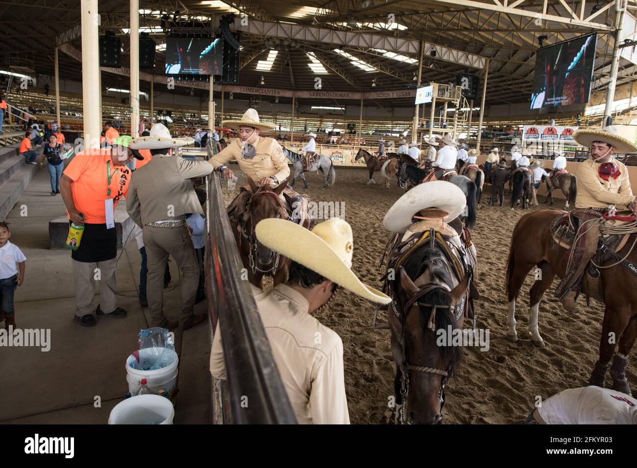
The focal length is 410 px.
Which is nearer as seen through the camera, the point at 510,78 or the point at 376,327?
the point at 376,327

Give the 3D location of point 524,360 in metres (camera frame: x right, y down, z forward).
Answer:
(2.14, 1.32, 4.23)

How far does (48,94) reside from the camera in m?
36.8

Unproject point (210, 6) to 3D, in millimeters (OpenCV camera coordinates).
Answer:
(-6151, -13046, 23266)

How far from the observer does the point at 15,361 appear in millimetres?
3270

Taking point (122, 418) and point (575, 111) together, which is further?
point (575, 111)

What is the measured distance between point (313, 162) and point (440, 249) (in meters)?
14.5

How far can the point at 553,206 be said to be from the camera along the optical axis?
1549 centimetres

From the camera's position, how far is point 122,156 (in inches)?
155

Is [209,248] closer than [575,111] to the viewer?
Yes

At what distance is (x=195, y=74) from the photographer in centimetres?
1984

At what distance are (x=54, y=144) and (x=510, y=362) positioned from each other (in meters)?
10.7

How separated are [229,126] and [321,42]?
19.6 meters

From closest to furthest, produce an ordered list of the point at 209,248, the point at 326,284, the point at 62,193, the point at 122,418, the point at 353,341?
the point at 326,284
the point at 122,418
the point at 209,248
the point at 62,193
the point at 353,341

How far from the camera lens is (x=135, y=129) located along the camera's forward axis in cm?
909

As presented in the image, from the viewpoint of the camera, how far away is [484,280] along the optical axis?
650 cm

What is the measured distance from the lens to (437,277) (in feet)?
9.22

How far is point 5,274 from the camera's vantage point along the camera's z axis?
3559mm

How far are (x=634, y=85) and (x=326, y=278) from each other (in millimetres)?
35710

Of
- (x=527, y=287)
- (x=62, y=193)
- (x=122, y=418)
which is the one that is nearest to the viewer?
(x=122, y=418)

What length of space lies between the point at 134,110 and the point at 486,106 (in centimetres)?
4059

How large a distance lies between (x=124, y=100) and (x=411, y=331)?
46.7 meters

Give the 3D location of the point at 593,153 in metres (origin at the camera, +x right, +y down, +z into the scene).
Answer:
(2.73, -0.80, 4.04)
